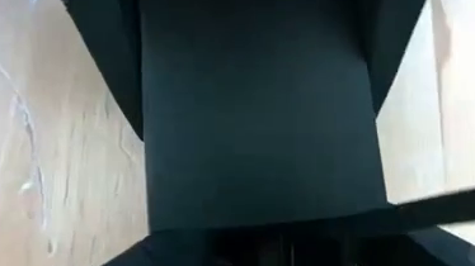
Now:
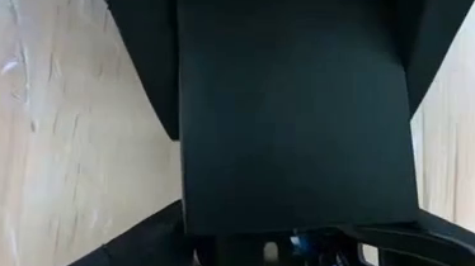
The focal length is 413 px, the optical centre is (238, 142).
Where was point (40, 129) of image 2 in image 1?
[57, 251]
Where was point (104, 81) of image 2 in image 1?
[121, 196]
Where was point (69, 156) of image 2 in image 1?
out of view
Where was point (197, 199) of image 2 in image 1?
moved
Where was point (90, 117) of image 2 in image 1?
[108, 235]
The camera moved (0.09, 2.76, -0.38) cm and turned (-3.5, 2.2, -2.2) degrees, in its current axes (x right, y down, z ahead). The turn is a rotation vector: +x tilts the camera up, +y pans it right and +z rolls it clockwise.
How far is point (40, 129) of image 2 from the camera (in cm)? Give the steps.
Match in image 1: (57, 251)
Lens distortion: small
Without the rotation = (57, 251) rotated by (3.5, -2.2, 2.2) degrees = (37, 219)
Disparity in y = 219 - 129 = 90 px
Pixels from centre = 219 - 142 = 77 px
Depth = (focal length · move down - pixels from centre · move ahead) / disparity = (413 · 2.76 - 77 · (-0.38)) / 90 = (1139.88 - (-29.26)) / 90 = 1169.14 / 90 = 13.0 cm
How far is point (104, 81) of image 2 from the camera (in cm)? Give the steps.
Match in image 1: (121, 196)
Lens distortion: small
Without the rotation = (121, 196) rotated by (3.5, -2.2, 2.2) degrees = (103, 166)
Disparity in y = 166 - 81 = 85 px
Pixels from centre = 166 - 142 = 24 px
Depth = (focal length · move down - pixels from centre · move ahead) / disparity = (413 · 2.76 - 24 · (-0.38)) / 85 = (1139.88 - (-9.12)) / 85 = 1149 / 85 = 13.5 cm
